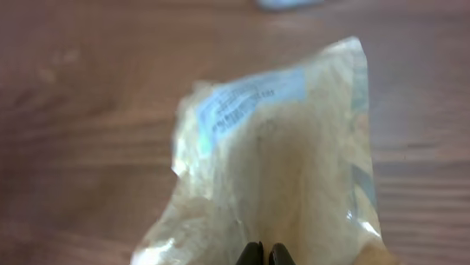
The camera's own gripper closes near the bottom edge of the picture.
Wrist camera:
Say how far the tool tip is from the snack bag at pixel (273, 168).
1) 19.7 cm
2) 12.7 cm
2
